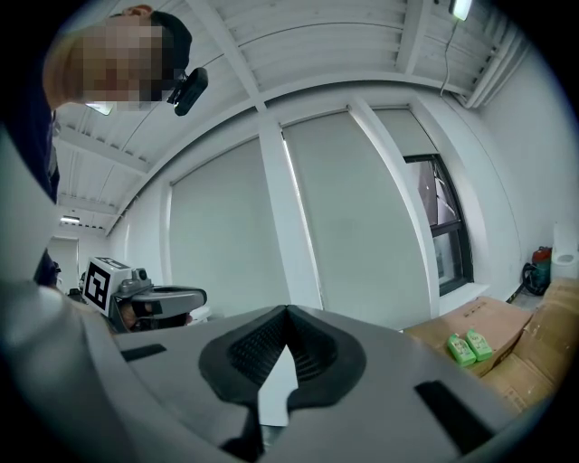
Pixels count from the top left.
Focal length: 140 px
What's the range from the camera to the surface at (270,226)?
A: 18.8 inches B: 29.1 inches C: 45.1 inches
Answer:
C
From the camera, how far is the surface at (376,301)?
A: 35.9 inches B: 22.2 inches
Answer:
A
How far into the scene is the surface at (297,283), counting from the camera?
A: 13.4 inches B: 22.2 inches C: 36.5 inches
Answer:
C
hey which is further back, the surface at (344,229) or the surface at (260,209)
A: the surface at (344,229) B: the surface at (260,209)
Answer:
B
I'm trying to figure out if the surface at (339,279) or the surface at (205,147) is closer to the camera. Which?
A: the surface at (339,279) B: the surface at (205,147)
Answer:
A
Using depth, how far is the surface at (344,229) from the surface at (205,147)?
A: 146.2 inches B: 316.9 inches C: 687.2 inches D: 67.4 inches
Answer:
D
